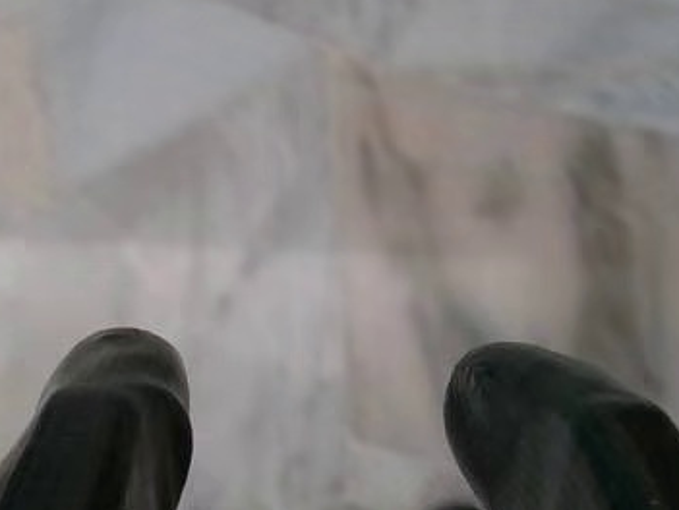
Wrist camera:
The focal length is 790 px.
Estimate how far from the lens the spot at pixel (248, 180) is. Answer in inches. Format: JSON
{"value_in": 26.6}
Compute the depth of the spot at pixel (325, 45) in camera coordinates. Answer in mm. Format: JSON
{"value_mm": 705}
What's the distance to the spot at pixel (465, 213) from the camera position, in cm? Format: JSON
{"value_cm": 67.4}
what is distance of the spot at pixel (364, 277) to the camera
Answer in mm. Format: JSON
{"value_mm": 659}
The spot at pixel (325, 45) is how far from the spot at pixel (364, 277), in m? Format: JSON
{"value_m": 0.208}
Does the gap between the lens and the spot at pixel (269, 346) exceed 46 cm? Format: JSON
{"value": true}
